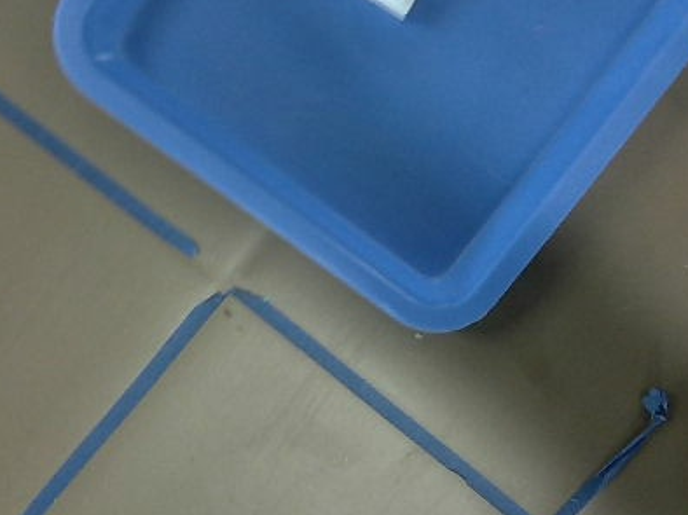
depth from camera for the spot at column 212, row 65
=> 43.1 centimeters
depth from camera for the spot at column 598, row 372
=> 45.9 centimeters
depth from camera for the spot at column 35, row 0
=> 42.7 centimeters
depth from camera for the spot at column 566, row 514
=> 47.3 centimeters
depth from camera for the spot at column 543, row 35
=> 42.8 centimeters
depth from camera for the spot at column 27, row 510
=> 47.4 centimeters
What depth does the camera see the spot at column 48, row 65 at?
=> 43.3 centimeters
